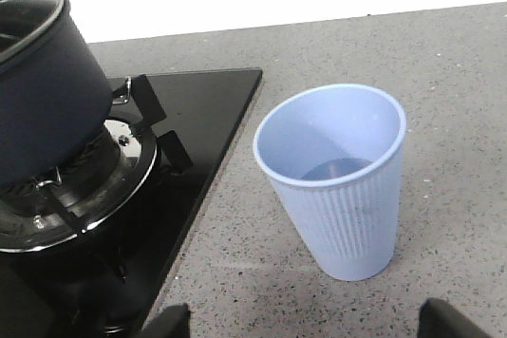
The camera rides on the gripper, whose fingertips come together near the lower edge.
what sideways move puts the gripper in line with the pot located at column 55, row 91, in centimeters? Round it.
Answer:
17 centimeters left
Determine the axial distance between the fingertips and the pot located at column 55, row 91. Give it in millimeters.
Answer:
around 241 millimeters
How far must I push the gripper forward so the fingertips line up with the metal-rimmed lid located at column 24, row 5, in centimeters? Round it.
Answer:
around 31 centimeters
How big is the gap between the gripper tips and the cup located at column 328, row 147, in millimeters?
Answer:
around 188 millimeters
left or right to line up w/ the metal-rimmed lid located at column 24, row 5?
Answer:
left
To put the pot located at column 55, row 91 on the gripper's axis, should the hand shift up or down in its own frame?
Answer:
up
